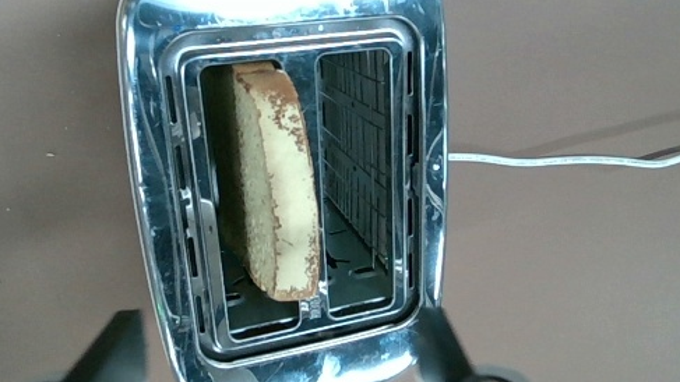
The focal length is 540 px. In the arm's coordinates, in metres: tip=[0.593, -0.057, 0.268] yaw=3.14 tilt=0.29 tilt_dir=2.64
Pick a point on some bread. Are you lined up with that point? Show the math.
Bread: pixel (267, 212)
Spot straight below the gripper: (241, 211)
Gap right in the picture ≈ 0.009 m
Gap up in the picture ≈ 0.006 m
Picture right, in the arm's axes = (cos(yaw), sin(yaw)) = (cos(3.14), sin(3.14)) = (-1.000, 0.002)
Picture up, in the arm's axes = (-sin(yaw), cos(yaw)) = (-0.002, -1.000)
Move = gap right × picture right + gap up × picture up = 0.009 × (-1.000, 0.002) + 0.006 × (-0.002, -1.000) = (-0.009, -0.006) m
Target = tip + move = (0.593, -0.057) + (-0.009, -0.006) = (0.584, -0.063) m
Length of the move = √((-0.009)² + (-0.006)²) = 0.011 m
Lined up (within 0.02 m)? 0.011 < 0.02, so yes
